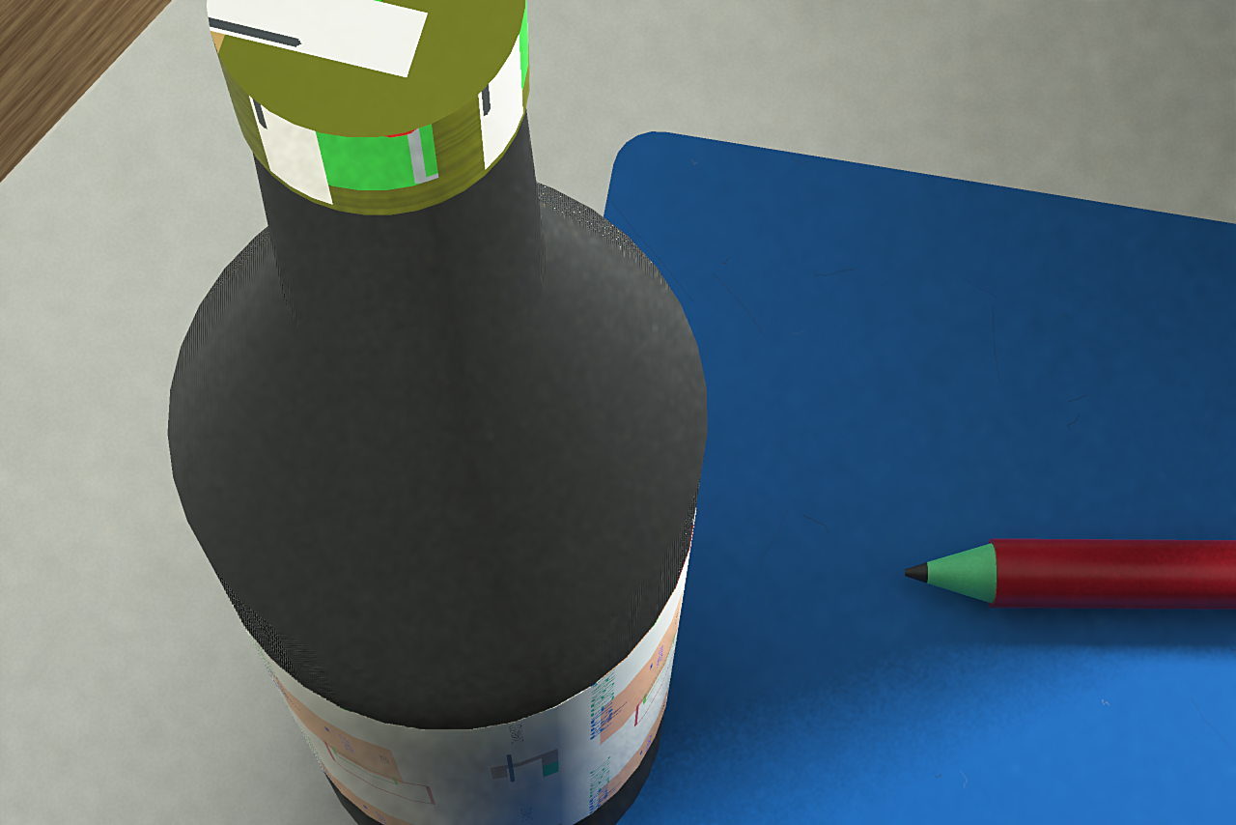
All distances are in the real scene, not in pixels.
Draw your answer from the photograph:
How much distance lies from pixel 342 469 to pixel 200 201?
0.269m

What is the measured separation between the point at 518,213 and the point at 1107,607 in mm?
286

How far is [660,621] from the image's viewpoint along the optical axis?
35.9cm

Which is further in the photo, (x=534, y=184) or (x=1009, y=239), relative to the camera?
(x=1009, y=239)

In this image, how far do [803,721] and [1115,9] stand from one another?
0.634 ft

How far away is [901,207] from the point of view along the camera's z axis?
542 mm

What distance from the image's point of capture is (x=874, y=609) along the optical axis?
0.509 m

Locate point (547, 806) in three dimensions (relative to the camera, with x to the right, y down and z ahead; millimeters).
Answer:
(-13, 72, 421)

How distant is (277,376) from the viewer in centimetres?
28.3

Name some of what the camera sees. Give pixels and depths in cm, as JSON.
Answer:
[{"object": "bottle", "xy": [438, 425], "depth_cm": 27.7}]

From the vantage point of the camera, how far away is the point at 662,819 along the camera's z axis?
0.493 metres

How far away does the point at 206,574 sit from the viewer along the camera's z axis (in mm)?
510

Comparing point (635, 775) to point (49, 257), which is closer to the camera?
point (635, 775)

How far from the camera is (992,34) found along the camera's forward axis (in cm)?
55.9

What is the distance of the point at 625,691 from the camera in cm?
37.3

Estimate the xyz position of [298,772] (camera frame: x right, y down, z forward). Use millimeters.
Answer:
(-68, 77, 496)

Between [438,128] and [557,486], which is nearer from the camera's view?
[438,128]
